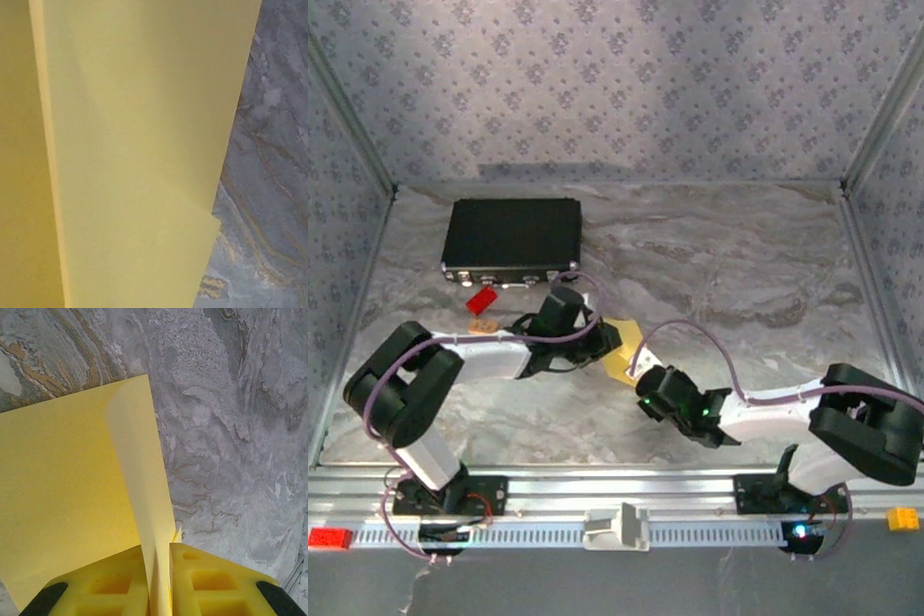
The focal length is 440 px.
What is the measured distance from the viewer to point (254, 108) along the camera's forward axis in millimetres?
155

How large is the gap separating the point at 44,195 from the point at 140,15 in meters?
0.059

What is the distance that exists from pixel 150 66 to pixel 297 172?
0.061 m

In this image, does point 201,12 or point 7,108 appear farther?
point 201,12

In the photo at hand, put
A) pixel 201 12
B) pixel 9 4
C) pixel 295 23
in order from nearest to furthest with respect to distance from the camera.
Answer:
pixel 9 4
pixel 201 12
pixel 295 23

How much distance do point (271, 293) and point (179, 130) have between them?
0.178 feet

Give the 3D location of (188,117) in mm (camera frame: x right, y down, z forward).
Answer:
(10, -11, 136)

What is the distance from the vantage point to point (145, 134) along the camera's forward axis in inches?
4.93

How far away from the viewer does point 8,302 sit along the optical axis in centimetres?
10.1

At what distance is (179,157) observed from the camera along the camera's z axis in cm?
13.0

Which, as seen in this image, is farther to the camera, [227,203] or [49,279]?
[227,203]

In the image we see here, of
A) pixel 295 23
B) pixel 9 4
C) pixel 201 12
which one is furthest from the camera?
pixel 295 23

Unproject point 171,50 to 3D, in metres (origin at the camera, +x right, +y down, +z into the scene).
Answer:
(0.005, -0.031, 0.137)

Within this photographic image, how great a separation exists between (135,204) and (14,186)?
0.105ft

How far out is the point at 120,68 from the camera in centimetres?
12.3

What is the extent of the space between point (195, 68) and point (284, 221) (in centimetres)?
5.5

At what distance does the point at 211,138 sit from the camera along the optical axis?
0.140 metres

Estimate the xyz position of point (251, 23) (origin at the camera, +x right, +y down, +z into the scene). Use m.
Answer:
(0.035, -0.047, 0.168)

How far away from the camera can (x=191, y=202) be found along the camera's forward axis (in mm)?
129

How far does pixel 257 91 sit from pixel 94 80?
0.066 metres

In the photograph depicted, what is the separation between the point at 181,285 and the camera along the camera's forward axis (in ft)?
0.391

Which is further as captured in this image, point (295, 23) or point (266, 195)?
point (295, 23)

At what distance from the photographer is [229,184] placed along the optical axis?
0.458 ft
